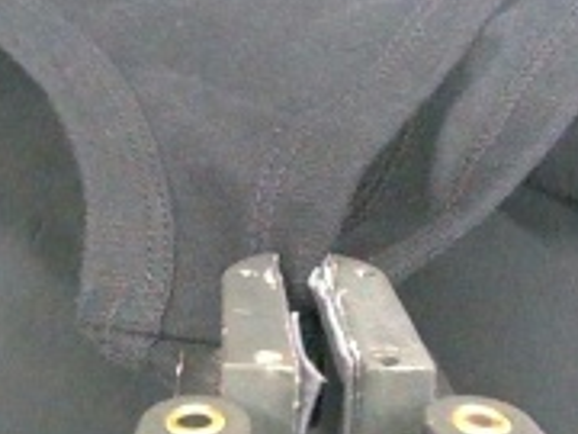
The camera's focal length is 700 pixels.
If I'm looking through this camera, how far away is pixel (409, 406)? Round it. ~8 cm
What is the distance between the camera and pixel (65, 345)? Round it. ~18 cm
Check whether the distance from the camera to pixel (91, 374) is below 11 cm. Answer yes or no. No
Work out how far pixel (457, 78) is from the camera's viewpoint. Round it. ~14 cm
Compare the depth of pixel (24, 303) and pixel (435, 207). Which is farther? Pixel (24, 303)
